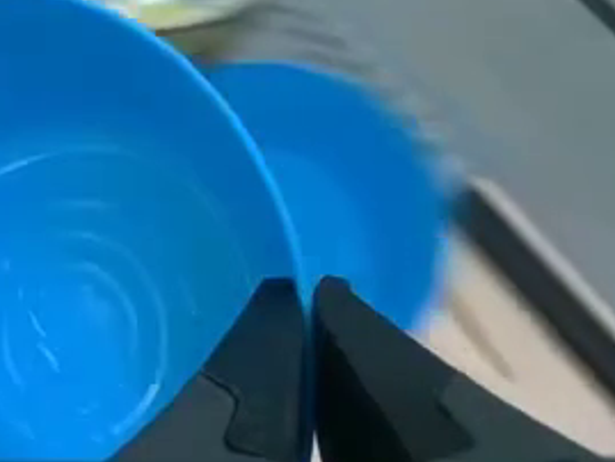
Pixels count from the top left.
Out of the surface at 522,328 and the surface at 250,284, which is closer in?
Options: the surface at 522,328 | the surface at 250,284

the surface at 250,284

What's the z-distance of the surface at 200,385 from the camera?
Options: 7.3 cm | 0.9 cm | 1.8 cm | 3.7 cm

7.3 cm

Estimate depth: the surface at 72,69.
Options: 7.6 cm | 13.4 cm | 4.3 cm | 2.4 cm

13.4 cm

Please tell me the depth of the surface at 62,435 as seen from the camera.
Options: 10.2 cm | 15.3 cm

15.3 cm

Estimate the distance between the camera and the surface at 60,396.
Options: 31.0 cm | 7.7 cm | 3.8 cm | 15.4 cm

15.4 cm

